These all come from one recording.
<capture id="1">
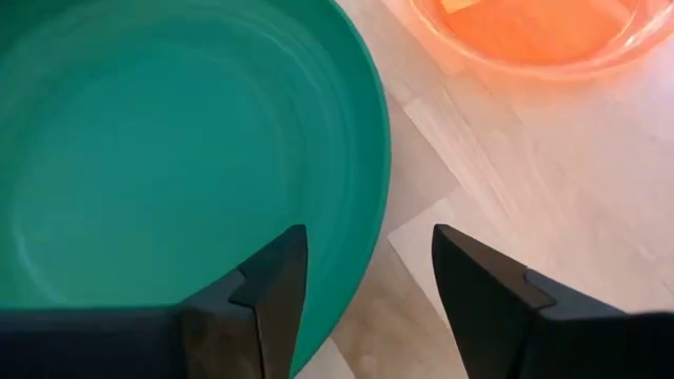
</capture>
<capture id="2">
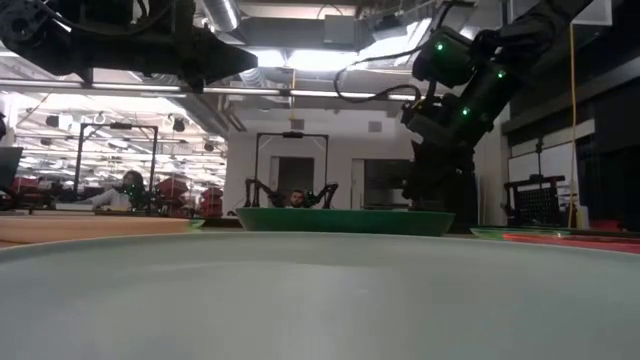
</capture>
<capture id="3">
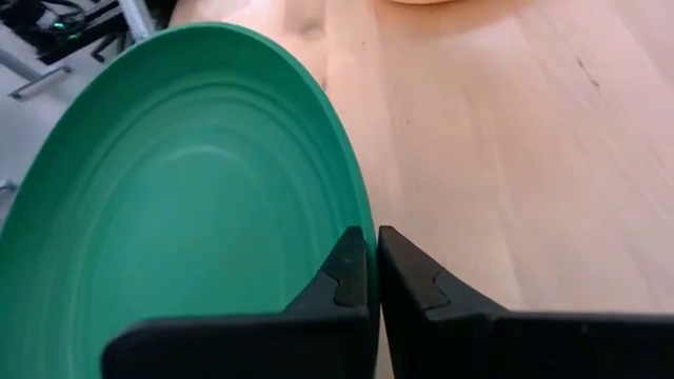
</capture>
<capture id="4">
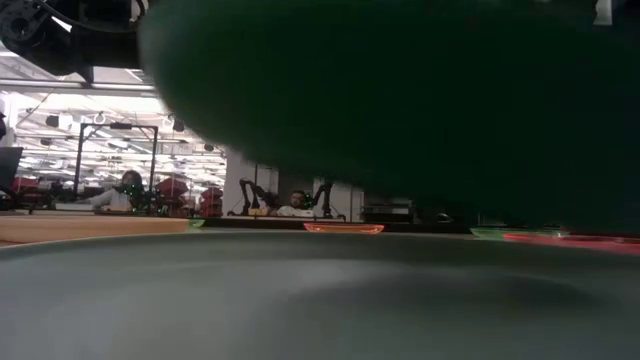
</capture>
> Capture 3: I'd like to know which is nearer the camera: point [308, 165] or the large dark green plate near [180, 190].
point [308, 165]
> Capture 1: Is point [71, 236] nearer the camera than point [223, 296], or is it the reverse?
point [223, 296]
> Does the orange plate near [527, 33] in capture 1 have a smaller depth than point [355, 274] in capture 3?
no
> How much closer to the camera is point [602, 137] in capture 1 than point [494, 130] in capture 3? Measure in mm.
29 mm
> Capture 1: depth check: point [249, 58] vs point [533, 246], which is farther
point [249, 58]
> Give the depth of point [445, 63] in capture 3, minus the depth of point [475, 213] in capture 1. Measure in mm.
73 mm
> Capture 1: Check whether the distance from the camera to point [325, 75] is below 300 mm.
yes
